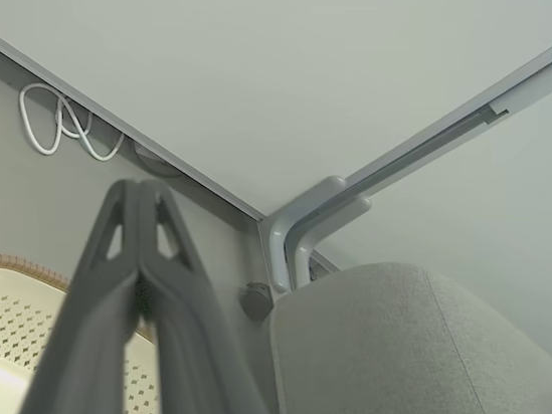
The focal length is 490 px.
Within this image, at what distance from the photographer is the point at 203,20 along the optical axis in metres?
0.684

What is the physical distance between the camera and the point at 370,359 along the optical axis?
622 millimetres

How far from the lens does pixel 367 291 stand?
0.686m

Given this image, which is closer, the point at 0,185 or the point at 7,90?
the point at 0,185

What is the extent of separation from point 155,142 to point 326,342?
0.420 metres

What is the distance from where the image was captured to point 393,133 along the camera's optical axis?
88.8 cm

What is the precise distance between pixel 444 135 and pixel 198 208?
0.451 meters

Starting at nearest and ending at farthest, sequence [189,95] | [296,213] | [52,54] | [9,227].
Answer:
[9,227] < [52,54] < [189,95] < [296,213]

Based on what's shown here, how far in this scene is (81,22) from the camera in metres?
0.655

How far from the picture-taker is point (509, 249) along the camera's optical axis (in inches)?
44.69

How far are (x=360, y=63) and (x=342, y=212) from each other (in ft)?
1.083

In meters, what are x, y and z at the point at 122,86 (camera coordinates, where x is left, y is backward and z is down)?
(0.239, -0.744, -0.191)

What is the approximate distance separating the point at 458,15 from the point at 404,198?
14.56 inches

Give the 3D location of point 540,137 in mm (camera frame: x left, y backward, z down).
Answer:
(-429, -922, -119)

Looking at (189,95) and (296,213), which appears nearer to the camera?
(189,95)

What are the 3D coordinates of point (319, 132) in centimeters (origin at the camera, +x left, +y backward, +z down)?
(-7.2, -86.4, -12.7)

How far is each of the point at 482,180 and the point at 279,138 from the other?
15.00 inches

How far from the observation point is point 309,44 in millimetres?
738

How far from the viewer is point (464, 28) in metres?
0.757

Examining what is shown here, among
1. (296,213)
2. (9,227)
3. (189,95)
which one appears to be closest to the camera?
(9,227)

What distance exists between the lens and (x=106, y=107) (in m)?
0.766

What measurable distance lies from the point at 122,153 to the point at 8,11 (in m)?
0.327

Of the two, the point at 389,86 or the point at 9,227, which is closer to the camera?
the point at 9,227
